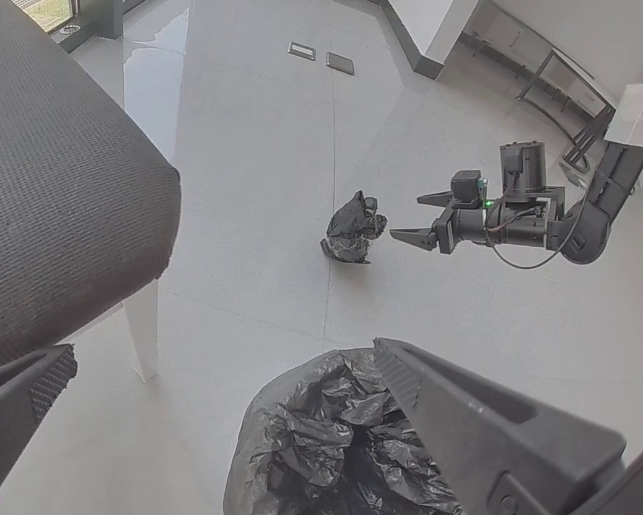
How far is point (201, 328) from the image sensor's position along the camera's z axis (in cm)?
51.1

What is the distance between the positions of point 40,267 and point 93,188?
0.034m

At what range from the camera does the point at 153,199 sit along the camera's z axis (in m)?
0.106

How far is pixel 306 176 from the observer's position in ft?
2.560

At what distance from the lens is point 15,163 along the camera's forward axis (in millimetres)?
77

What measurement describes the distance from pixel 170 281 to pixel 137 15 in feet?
3.718

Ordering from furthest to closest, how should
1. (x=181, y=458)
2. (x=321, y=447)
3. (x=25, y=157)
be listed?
(x=181, y=458) > (x=321, y=447) > (x=25, y=157)

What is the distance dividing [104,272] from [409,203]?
0.868m

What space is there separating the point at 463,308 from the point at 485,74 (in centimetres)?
200.8

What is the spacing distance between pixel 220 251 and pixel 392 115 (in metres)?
0.856

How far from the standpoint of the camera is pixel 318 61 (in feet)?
3.728

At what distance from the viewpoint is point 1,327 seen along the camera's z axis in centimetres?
6.7

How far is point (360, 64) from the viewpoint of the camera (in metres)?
1.272

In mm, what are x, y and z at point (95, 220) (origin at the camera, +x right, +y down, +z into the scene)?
(-75, -10, 89)

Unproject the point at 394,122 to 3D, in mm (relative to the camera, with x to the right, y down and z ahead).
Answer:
(275, -456, 1093)

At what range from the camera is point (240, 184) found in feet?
2.236

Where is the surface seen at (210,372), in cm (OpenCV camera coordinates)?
(-16.4, 18.8, 48.7)

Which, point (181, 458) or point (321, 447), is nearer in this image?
point (321, 447)

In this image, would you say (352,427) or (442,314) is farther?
(442,314)

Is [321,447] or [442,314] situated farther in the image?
[442,314]

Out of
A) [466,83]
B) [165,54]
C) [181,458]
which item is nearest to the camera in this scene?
[181,458]

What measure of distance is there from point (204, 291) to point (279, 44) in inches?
42.23

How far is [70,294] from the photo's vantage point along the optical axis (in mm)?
84
